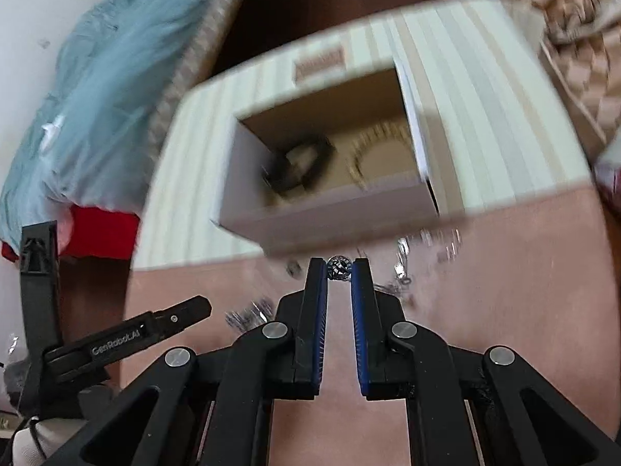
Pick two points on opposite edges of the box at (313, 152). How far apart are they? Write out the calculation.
Physical size ≈ 14.2 cm
Edge pixels: (302, 94), (331, 242)
Size in pixels = √((331 − 302)² + (242 − 94)²) = 151 px
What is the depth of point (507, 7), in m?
0.35
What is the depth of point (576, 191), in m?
0.21
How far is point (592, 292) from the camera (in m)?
0.17
